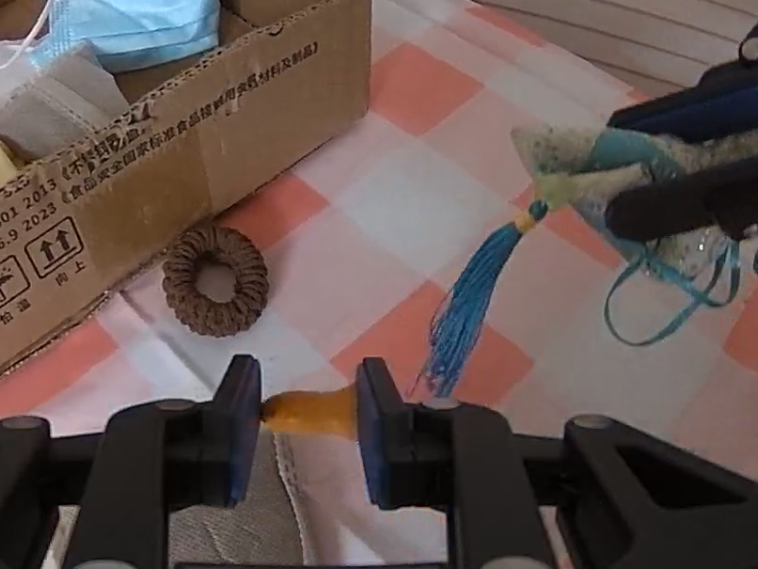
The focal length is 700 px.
After turning this image a quarter turn counterclockwise, is the sachet at (563, 159) below or above the blue face mask at (140, 18)? Answer: above
If you trim the photo inward from its left edge, which gets cut off first, the sachet at (563, 159) or the brown scrunchie at (217, 276)? Answer: the brown scrunchie
Which half of the photo, right or left, would you crop off to get rid of the blue face mask at (140, 18)? Answer: left
